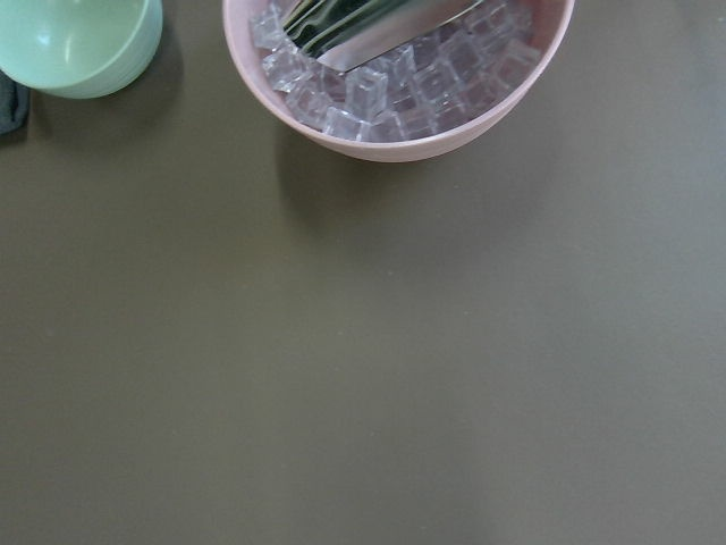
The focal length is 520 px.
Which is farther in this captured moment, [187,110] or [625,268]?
[187,110]

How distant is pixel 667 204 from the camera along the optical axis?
0.340 m

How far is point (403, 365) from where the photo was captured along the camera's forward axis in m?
0.350

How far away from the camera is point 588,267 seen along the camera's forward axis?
342 mm

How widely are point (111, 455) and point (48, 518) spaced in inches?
2.53

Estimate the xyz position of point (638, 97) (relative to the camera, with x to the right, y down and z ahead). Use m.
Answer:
(0.185, -0.118, 0.355)

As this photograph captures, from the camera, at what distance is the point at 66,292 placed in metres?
0.400

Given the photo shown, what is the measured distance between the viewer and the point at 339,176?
0.380 m

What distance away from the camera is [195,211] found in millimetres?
394

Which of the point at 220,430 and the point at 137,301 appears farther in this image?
the point at 137,301

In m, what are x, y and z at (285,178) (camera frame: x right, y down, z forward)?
(-0.058, -0.068, 0.386)

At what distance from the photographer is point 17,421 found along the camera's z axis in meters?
0.388

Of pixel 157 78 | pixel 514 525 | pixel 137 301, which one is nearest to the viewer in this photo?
pixel 514 525

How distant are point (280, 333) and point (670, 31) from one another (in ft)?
1.117

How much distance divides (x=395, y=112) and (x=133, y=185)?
218 mm

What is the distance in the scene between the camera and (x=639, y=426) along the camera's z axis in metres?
0.321

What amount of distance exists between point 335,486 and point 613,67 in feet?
1.116

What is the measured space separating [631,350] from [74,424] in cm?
38.8

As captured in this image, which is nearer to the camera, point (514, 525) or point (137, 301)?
point (514, 525)

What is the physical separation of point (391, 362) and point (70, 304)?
0.248 m

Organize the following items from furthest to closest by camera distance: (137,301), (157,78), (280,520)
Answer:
(157,78) > (137,301) > (280,520)

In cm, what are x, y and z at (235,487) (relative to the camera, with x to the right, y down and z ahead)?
(-8.7, 14.7, 35.5)

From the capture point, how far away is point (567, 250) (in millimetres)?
345
